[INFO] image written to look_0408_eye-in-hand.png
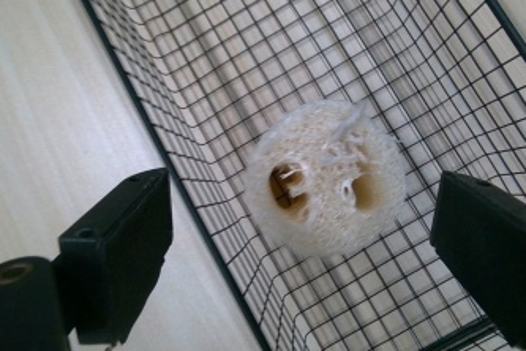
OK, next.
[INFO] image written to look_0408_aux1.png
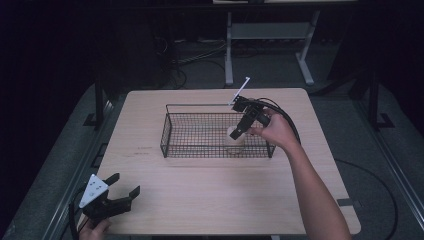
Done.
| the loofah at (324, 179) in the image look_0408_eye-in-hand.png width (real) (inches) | 2.5 |
